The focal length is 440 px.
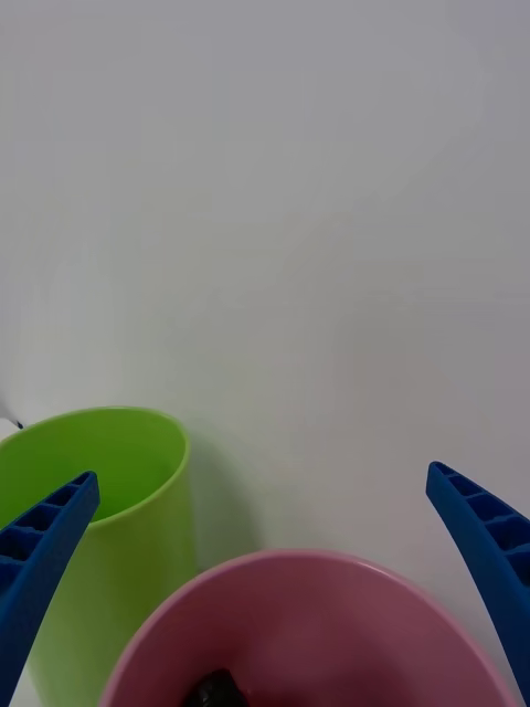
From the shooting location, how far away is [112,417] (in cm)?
39.9

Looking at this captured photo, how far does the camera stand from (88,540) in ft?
0.870

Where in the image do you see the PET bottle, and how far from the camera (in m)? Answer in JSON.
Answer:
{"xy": [215, 690], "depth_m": 0.234}

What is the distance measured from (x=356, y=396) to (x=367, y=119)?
0.159m

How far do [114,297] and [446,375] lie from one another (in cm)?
32.7

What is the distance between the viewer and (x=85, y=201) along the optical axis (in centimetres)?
42.1

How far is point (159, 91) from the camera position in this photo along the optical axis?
1.034ft

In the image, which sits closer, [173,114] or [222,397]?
[173,114]

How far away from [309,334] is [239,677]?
21.5cm

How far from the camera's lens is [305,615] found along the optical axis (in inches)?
9.76

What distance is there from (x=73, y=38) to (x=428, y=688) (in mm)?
514

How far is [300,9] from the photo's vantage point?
0.749ft

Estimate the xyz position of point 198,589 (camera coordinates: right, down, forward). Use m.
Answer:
(-0.033, 0.122, 0.225)

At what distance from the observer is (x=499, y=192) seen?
195 mm

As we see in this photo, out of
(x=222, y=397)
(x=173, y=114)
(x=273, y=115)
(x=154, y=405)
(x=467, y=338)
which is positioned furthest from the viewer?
(x=154, y=405)

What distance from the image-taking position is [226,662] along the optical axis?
9.86 inches

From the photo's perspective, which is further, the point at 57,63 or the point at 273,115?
the point at 57,63

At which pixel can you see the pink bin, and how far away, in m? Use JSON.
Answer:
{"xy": [298, 558], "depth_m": 0.237}

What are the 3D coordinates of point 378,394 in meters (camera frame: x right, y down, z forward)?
(0.073, 0.023, 0.269)
